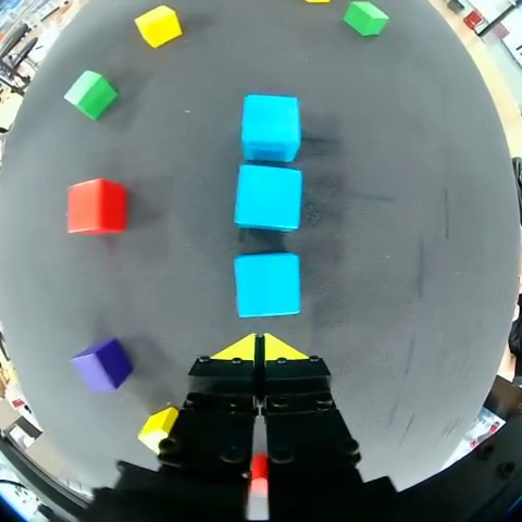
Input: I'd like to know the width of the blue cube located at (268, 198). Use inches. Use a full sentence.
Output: The width of the blue cube located at (268, 198) is 1.2 inches.
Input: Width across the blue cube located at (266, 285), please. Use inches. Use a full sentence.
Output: The width of the blue cube located at (266, 285) is 1.2 inches.
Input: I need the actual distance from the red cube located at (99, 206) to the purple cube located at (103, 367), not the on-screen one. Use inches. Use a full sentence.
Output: The distance of the red cube located at (99, 206) from the purple cube located at (103, 367) is about 4.0 inches.
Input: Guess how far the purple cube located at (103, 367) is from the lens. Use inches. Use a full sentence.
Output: Looking through the camera, the purple cube located at (103, 367) is about 4.3 inches away.
